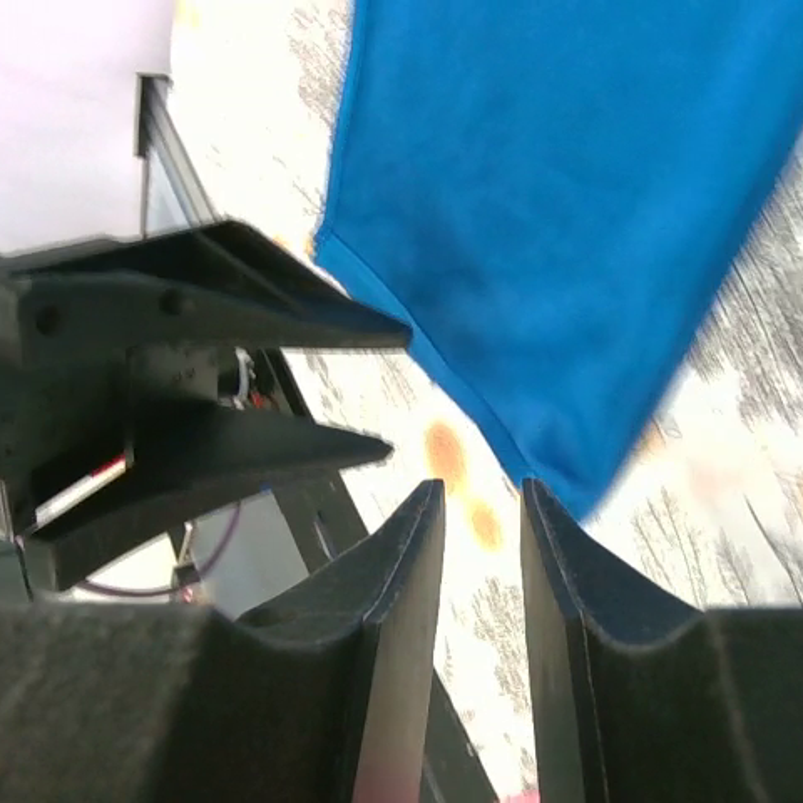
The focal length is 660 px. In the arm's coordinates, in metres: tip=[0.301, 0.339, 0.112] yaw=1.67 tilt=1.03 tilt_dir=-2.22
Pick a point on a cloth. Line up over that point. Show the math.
Cloth: at (544, 196)
Going straight down, the gripper lands at: (720, 422)
Error right in the image ≈ -0.077 m
Error up in the image ≈ 0.072 m
Image right, in the arm's axes = (cos(yaw), sin(yaw)) = (cos(1.67), sin(1.67)) = (-0.099, 0.995)
Image up, in the arm's axes = (-sin(yaw), cos(yaw)) = (-0.995, -0.099)
Move = error right * image right + error up * image up = -0.077 * (-0.099, 0.995) + 0.072 * (-0.995, -0.099) = (-0.064, -0.084) m
Target = tip + move = (0.301, 0.339) + (-0.064, -0.084) = (0.237, 0.255) m
Length of the move = sqrt((-0.064)^2 + (-0.084)^2) = 0.106 m
Already lined up (within 0.02 m)? 0.106 >= 0.02, so no
